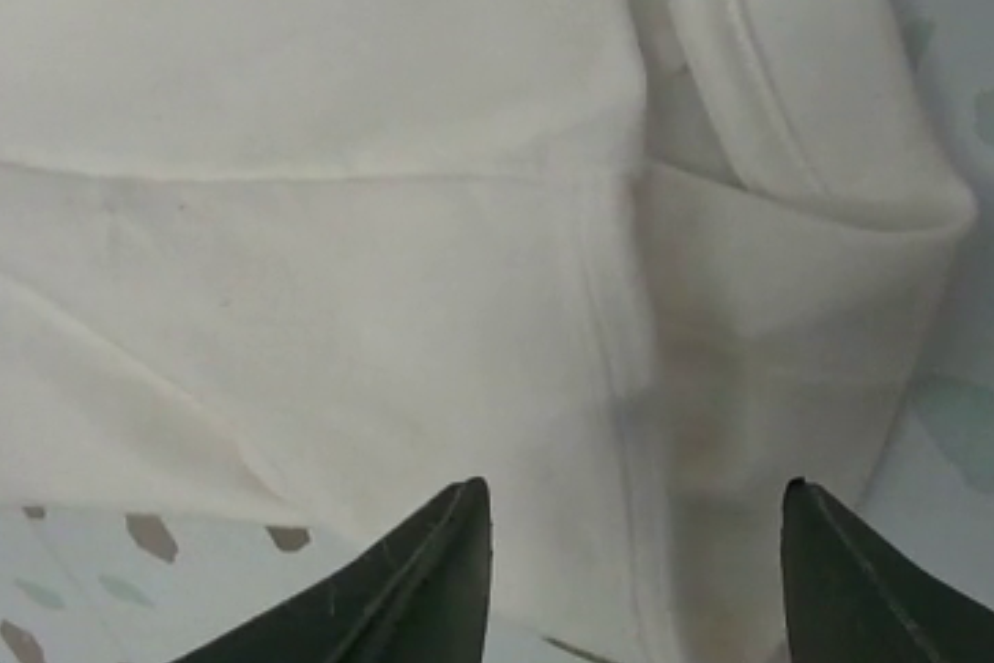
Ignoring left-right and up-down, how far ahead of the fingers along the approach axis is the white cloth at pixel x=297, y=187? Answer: approximately 5.9 centimetres
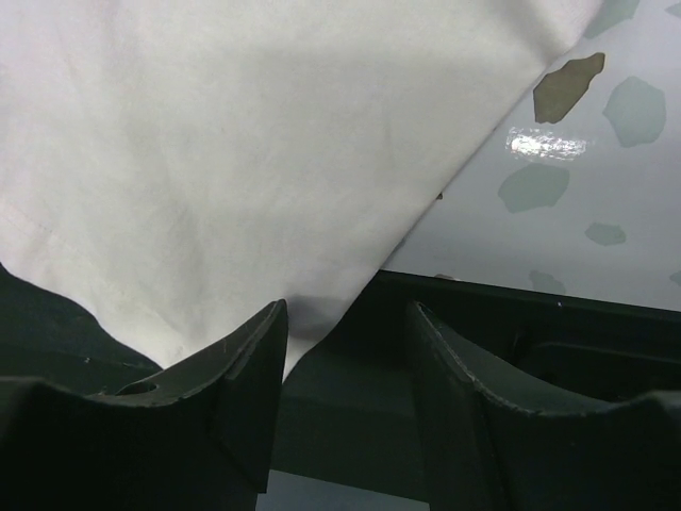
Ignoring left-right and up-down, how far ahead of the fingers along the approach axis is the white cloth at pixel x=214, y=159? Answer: approximately 3.3 centimetres
